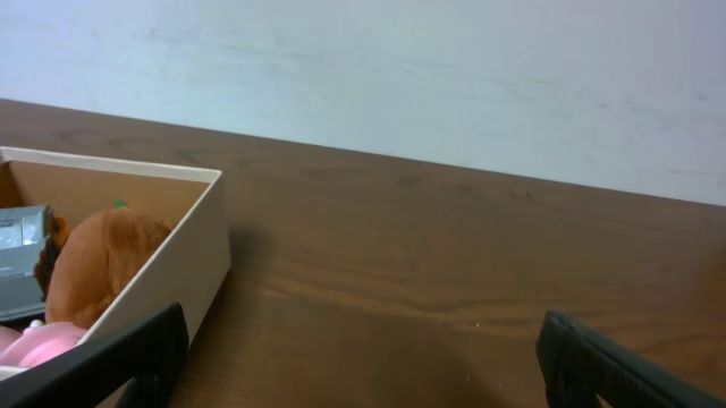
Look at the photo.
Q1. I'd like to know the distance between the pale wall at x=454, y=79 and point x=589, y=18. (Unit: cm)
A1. about 17.8cm

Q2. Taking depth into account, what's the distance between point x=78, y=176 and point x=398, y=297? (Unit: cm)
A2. about 29.0cm

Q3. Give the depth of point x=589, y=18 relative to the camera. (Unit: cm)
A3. about 46.3cm

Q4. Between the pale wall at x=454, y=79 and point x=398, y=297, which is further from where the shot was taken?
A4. the pale wall at x=454, y=79

